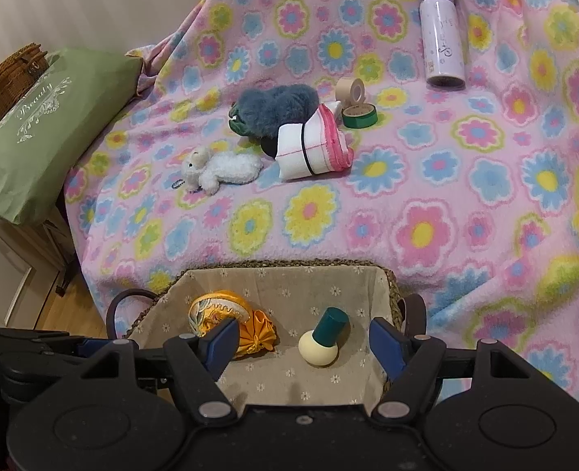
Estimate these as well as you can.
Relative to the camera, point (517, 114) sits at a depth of 0.288 m.
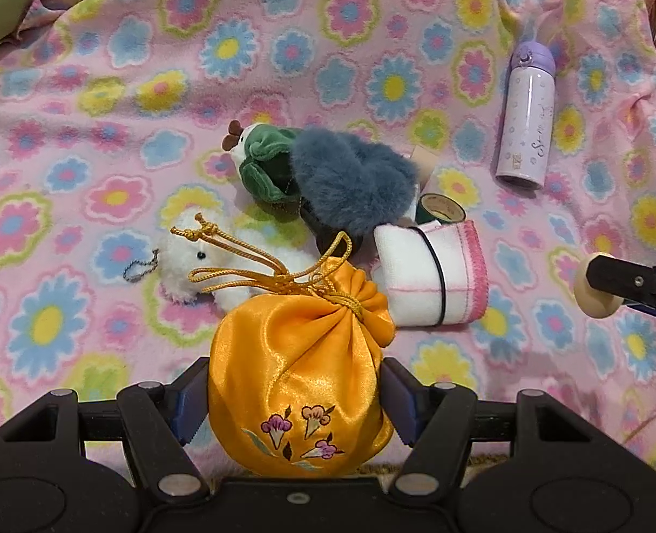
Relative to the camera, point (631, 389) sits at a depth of 0.291 m.
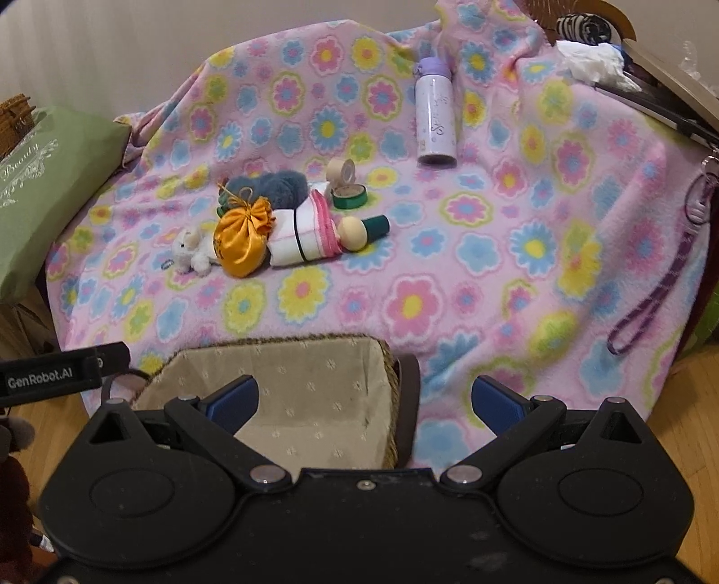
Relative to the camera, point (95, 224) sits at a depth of 0.463 m.
